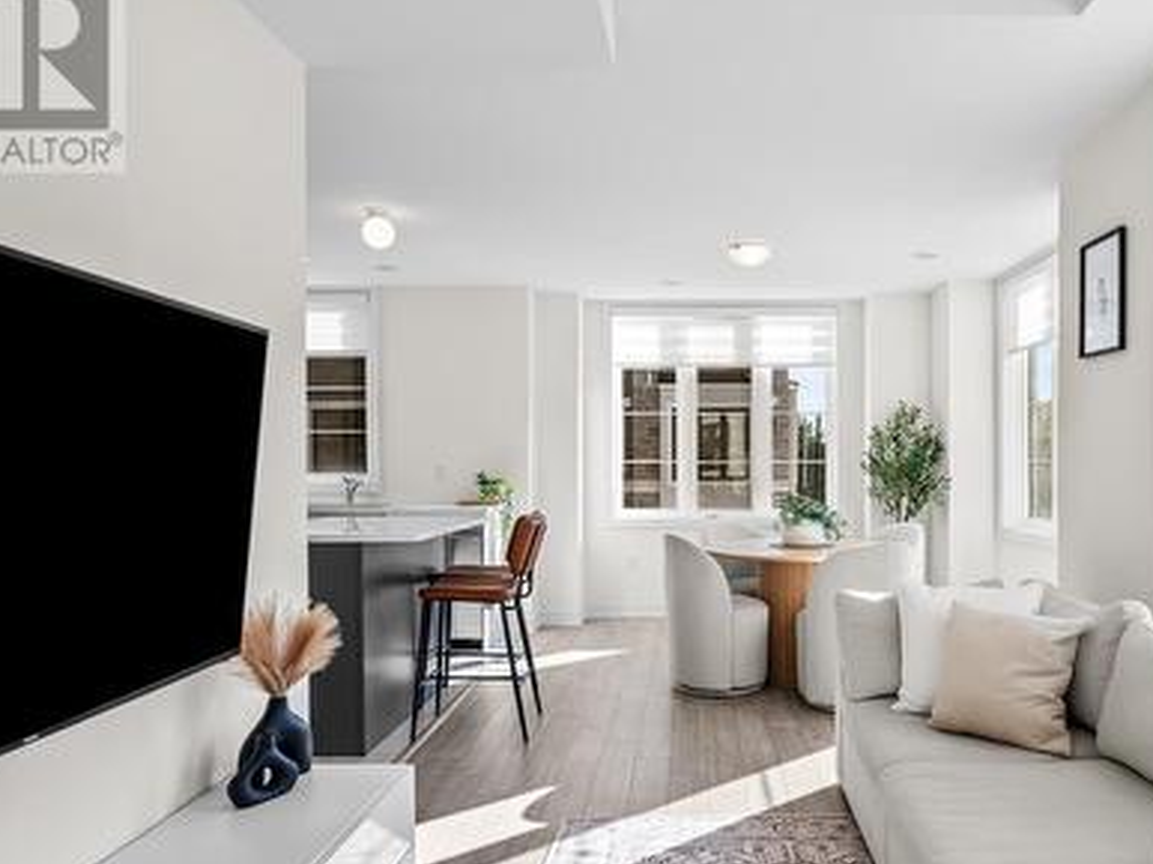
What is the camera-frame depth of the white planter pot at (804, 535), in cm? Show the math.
Edges: (782, 534), (832, 534)
Physical size across the view ≈ 30.5 cm
Size in the image = 832 − 782 = 50 px
Focal length ≈ 950 px
Depth = focal length × physical size / size in the image = 950 × 30.5 / 50 = 579.5 cm
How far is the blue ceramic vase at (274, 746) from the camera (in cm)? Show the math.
Edges: (297, 712), (239, 808)
Physical size across the view ≈ 25.6 cm
Size in the image = √((297 − 239)² + (808 − 712)²) = 112 px
Depth = focal length × physical size / size in the image = 950 × 25.6 / 112 = 217.1 cm
